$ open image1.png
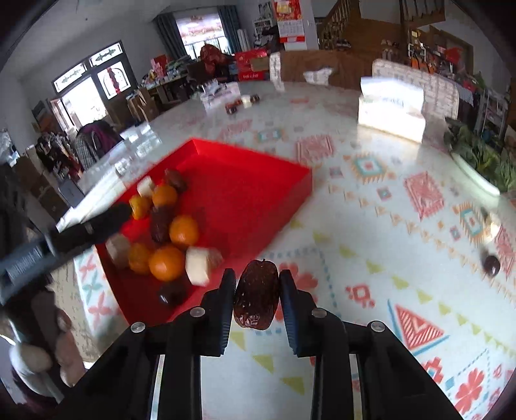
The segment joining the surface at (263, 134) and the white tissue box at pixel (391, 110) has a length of 252mm.
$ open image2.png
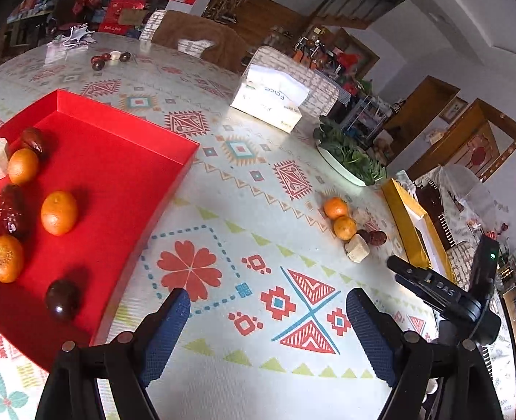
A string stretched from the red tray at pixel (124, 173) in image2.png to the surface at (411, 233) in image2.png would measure 530mm.
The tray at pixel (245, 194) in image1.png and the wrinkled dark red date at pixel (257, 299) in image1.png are 164mm apart.
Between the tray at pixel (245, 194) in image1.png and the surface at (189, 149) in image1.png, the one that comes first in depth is the tray at pixel (245, 194) in image1.png.
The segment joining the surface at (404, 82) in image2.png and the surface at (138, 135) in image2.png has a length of 4944mm.
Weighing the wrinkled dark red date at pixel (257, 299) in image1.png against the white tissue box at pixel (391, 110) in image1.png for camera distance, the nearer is the wrinkled dark red date.
